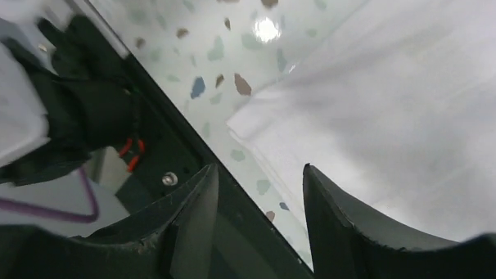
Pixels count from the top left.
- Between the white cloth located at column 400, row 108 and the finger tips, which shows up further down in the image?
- The finger tips
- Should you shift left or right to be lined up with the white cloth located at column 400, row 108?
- Right
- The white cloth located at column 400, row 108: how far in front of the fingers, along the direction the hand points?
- Approximately 76 mm
